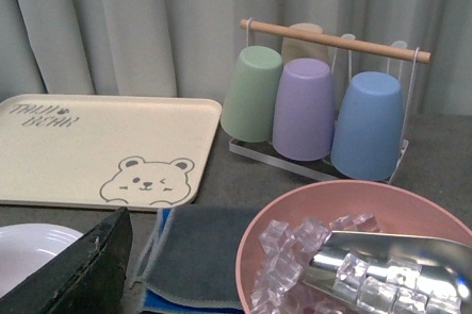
(1) Gripper's trailing side when heading for the scoop located at [450, 263], camera view: right or left?
Solution: left
(2) If someone said the camera shows the scoop located at [450, 263] on the gripper's left, would you agree or disagree?
Solution: disagree
